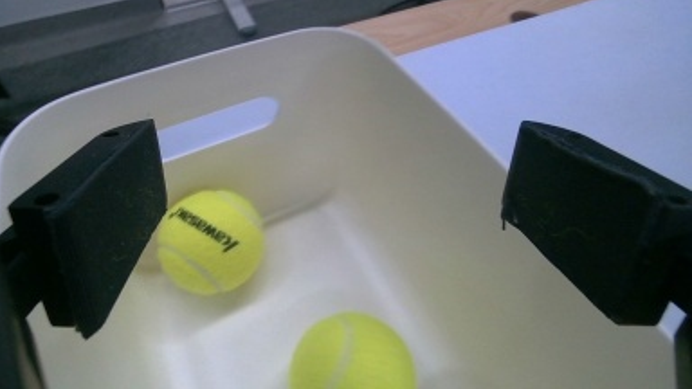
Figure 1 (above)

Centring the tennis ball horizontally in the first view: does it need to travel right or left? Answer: right
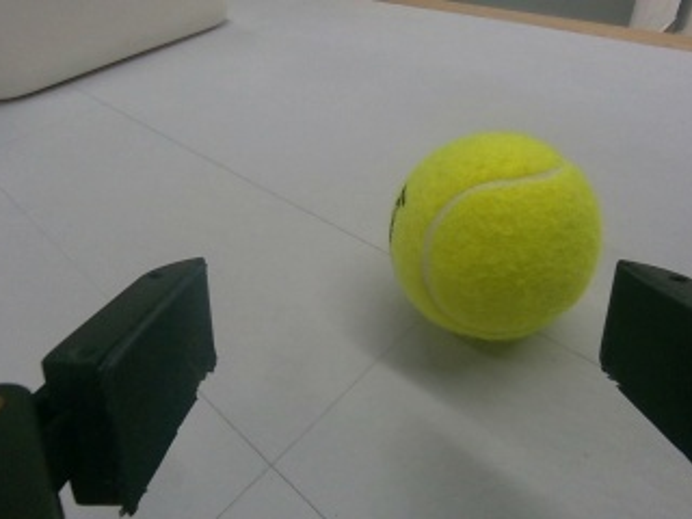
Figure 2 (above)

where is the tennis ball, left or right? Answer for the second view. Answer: right
